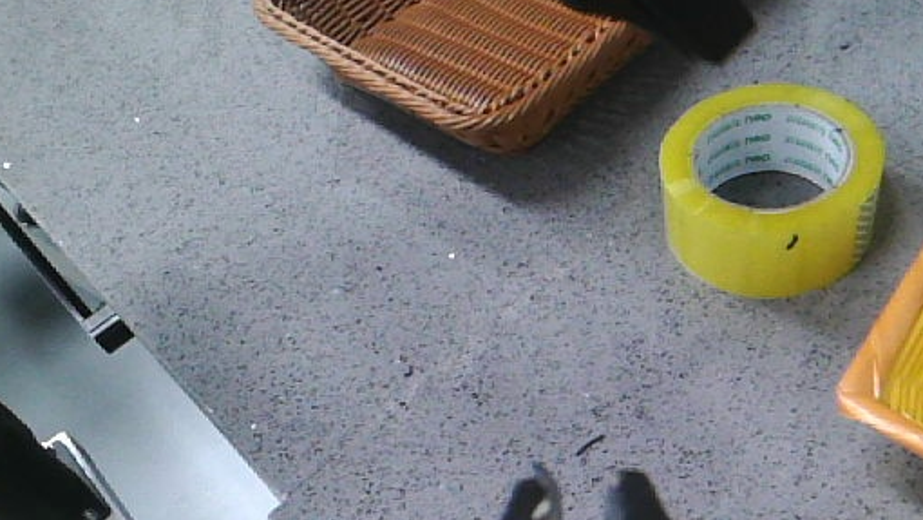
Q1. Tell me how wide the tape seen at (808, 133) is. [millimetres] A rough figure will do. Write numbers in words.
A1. One hundred four millimetres

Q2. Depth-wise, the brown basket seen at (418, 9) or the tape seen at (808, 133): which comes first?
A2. The tape

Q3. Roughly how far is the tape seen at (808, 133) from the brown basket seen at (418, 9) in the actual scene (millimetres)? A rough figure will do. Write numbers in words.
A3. Three hundred twenty-five millimetres

